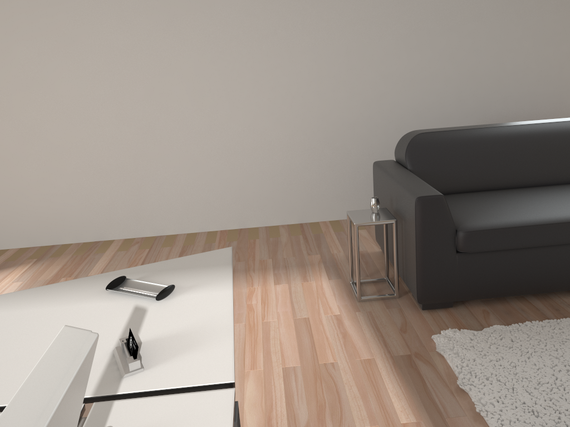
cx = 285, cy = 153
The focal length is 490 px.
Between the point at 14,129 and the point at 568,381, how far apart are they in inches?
155

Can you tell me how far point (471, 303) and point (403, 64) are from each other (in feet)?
6.60

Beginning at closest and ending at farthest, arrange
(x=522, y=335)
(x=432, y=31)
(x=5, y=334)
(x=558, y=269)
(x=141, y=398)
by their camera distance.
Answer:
1. (x=141, y=398)
2. (x=5, y=334)
3. (x=522, y=335)
4. (x=558, y=269)
5. (x=432, y=31)

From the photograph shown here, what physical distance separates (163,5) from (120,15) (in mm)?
338

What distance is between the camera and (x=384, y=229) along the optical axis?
9.60 feet

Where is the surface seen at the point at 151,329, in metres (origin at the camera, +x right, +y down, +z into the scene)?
(-0.36, 0.48, 1.32)

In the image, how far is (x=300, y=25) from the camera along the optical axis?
3.85 m

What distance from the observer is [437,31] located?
393cm

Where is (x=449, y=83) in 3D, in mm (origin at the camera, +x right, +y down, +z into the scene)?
(1349, -574, 4018)

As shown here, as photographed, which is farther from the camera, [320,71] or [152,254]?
[320,71]

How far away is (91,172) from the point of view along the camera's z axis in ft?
13.0

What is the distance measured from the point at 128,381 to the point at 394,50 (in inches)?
133

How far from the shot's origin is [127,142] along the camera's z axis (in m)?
3.94

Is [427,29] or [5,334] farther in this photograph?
[427,29]

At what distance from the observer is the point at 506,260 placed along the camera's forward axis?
2.57 m

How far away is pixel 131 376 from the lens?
1.12 m

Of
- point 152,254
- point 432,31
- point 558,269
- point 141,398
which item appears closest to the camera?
point 141,398

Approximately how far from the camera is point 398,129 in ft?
13.3

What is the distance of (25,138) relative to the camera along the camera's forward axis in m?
3.88

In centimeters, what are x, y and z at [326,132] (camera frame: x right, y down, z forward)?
(34, -17, 403)

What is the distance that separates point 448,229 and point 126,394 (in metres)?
1.88

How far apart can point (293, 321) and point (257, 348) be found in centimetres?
29

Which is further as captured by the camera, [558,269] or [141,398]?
[558,269]
